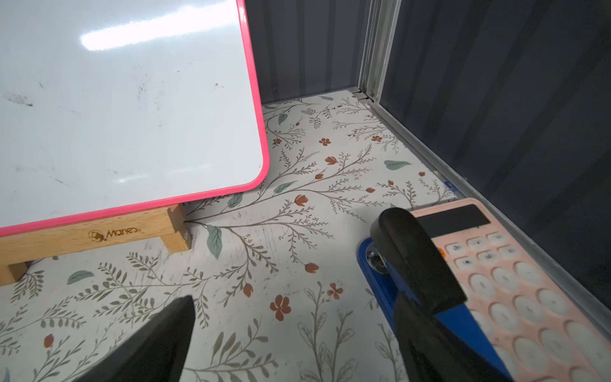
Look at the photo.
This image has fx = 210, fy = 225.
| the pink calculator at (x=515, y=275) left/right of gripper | Right. |
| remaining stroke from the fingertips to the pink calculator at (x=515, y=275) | 2 in. |
